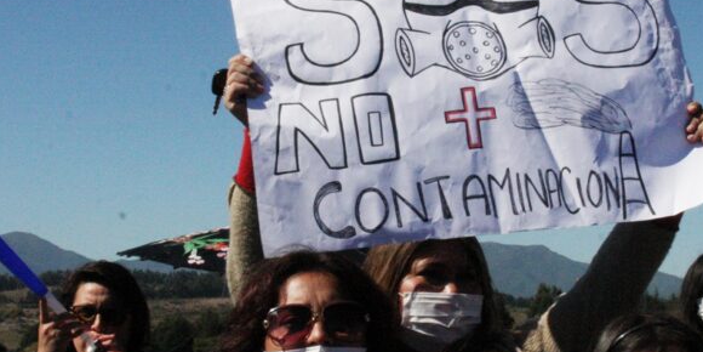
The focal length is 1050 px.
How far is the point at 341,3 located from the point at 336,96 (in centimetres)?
40

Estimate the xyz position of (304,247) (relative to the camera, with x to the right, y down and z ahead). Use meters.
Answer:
(-0.16, 0.24, 3.57)

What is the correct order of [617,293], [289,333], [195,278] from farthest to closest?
[195,278] > [617,293] > [289,333]

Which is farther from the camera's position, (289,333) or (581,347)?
(581,347)

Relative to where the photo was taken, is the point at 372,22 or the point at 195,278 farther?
the point at 195,278

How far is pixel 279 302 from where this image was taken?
3.05m

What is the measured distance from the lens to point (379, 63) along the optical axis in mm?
3969

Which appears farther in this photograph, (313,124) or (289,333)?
(313,124)

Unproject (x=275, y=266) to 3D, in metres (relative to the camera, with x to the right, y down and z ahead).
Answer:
(-0.23, 0.27, 3.17)

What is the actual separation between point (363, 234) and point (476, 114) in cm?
64

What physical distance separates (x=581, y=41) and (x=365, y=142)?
0.94 m

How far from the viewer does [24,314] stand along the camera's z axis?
46330mm

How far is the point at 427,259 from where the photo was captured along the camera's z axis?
359 cm

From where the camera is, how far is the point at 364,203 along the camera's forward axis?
3.71m

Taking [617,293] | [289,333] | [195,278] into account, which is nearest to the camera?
[289,333]

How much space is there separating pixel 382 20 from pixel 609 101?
2.99ft

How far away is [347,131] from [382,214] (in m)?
0.35

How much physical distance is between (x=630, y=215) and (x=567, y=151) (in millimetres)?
326

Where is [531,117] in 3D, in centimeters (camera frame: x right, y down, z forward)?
(66, -22, 385)

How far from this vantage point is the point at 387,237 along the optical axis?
365 cm

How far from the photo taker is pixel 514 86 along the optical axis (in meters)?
3.92

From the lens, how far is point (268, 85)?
12.8 ft

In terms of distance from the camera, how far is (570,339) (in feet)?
11.9
